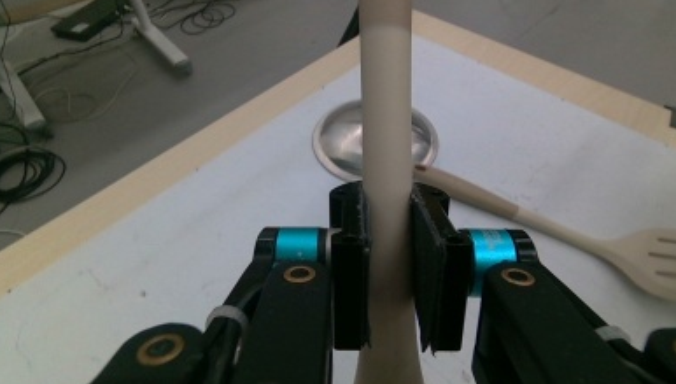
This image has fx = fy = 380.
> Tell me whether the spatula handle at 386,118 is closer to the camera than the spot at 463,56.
Yes
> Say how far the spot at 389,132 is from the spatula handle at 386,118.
0.3cm
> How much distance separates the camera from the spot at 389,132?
8.6cm
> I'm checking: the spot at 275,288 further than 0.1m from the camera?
No
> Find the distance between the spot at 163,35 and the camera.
169.4cm
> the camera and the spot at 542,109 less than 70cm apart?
Yes
